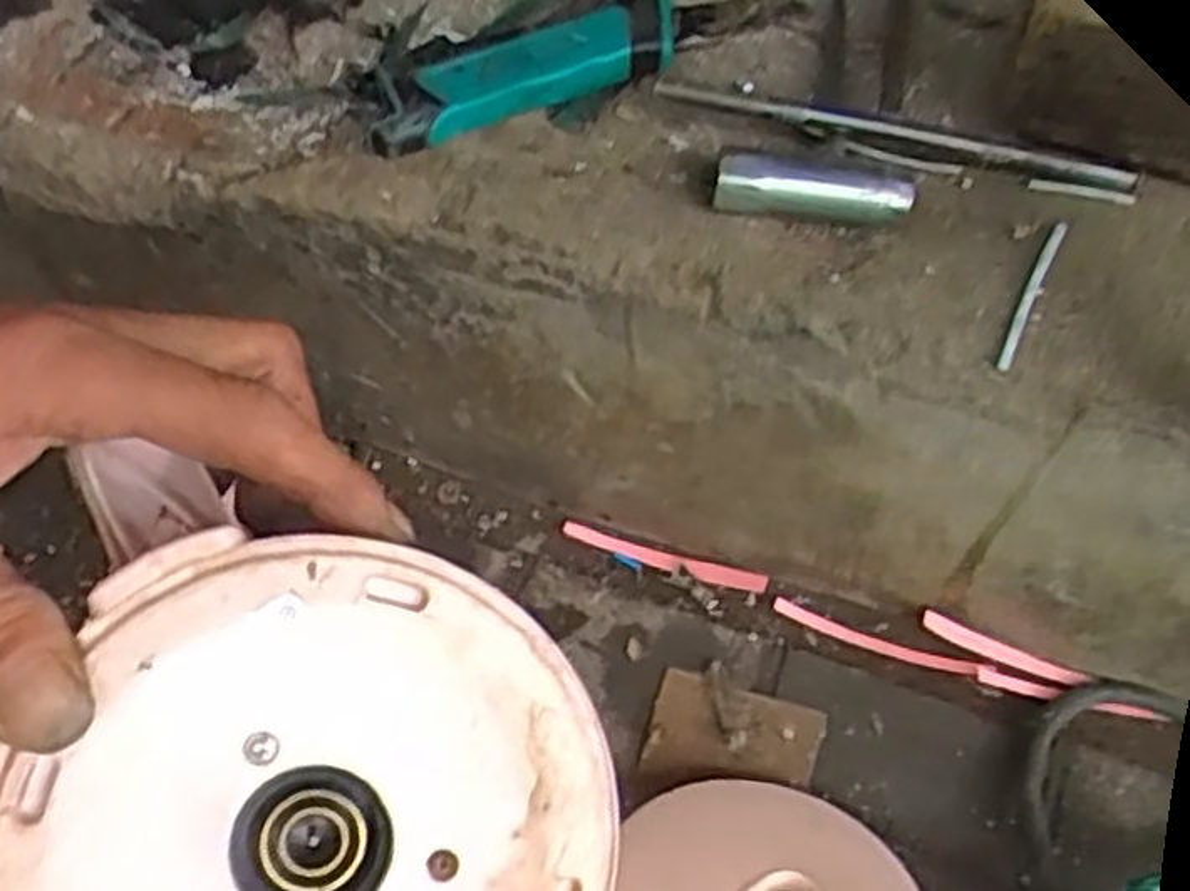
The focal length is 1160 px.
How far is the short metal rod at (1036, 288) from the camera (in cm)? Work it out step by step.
Opposite edges: (1060, 222), (998, 372)
Real size ~ 5.3 cm
Apparent size = sqrt((1060 - 998)**2 + (372 - 222)**2) = 162 px
Depth = focal length * real size / apparent size = 1160 * 5.3 / 162 = 38.0 cm
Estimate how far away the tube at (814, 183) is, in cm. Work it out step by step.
Opposite edges: (714, 179), (916, 199)
Real size ~ 7.0 cm
Apparent size = sqrt((916 - 714)**2 + (199 - 179)**2) = 203 px
Depth = focal length * real size / apparent size = 1160 * 7.0 / 203 = 40.0 cm
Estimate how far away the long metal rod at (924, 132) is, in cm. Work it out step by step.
Opposite edges: (655, 83), (1137, 180)
Real size ~ 17.4 cm
Apparent size = sqrt((1137 - 655)**2 + (180 - 83)**2) = 492 px
Depth = focal length * real size / apparent size = 1160 * 17.4 / 492 = 41.0 cm
